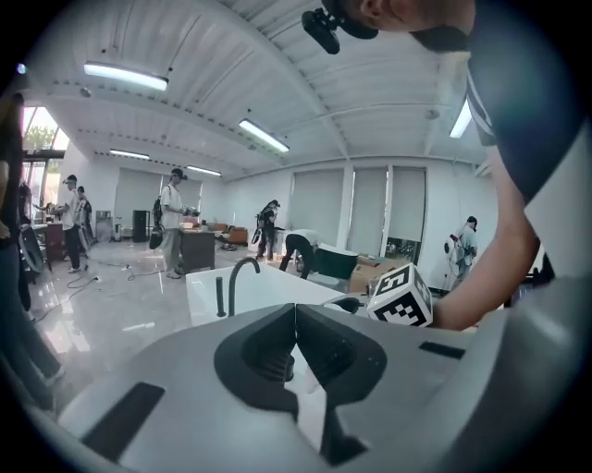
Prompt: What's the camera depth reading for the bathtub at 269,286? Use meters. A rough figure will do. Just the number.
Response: 1.2

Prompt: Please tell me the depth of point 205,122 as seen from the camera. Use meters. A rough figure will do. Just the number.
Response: 2.0

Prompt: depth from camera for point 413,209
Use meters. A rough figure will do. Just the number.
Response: 2.5

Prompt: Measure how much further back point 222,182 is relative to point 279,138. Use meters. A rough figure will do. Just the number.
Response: 2.9

